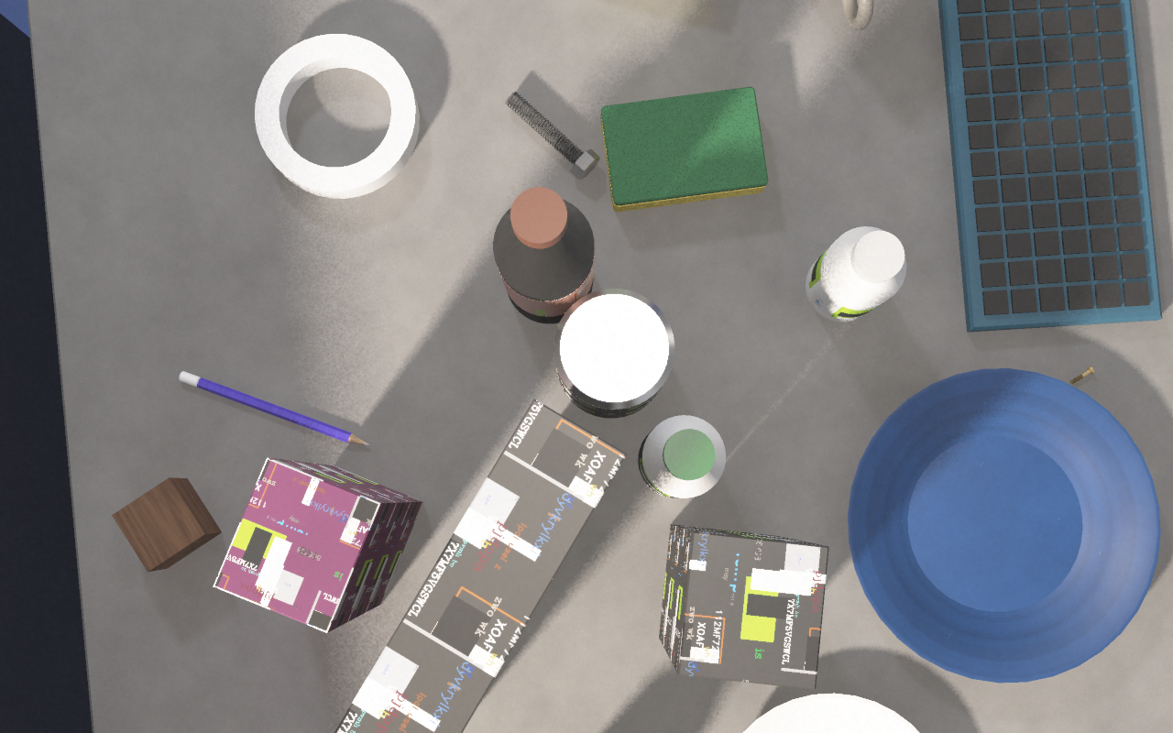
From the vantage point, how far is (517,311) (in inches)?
38.85

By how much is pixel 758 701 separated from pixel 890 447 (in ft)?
0.626

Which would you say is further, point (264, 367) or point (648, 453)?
point (264, 367)

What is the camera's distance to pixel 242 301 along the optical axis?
987 millimetres

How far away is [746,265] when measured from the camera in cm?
99.0

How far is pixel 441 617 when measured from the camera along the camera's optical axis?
66.7 centimetres

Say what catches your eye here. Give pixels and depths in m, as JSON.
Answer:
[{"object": "box", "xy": [487, 579], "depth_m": 0.669}, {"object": "plate", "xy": [1003, 525], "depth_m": 0.970}]

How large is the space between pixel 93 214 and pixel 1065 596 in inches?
27.88

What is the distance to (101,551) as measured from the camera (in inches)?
38.26

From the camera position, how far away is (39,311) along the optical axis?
1.257 m

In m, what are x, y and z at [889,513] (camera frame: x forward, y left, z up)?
(0.966, -0.203, -0.098)

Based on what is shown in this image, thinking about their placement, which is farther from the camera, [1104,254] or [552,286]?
[1104,254]

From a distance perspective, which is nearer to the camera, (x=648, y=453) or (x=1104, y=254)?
(x=648, y=453)

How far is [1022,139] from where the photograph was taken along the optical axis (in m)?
0.984

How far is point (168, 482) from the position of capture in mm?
933

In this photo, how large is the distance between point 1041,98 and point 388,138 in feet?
1.459

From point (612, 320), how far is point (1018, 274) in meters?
0.294

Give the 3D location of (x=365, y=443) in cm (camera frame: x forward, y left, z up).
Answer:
(97.4, 14.9, -5.2)
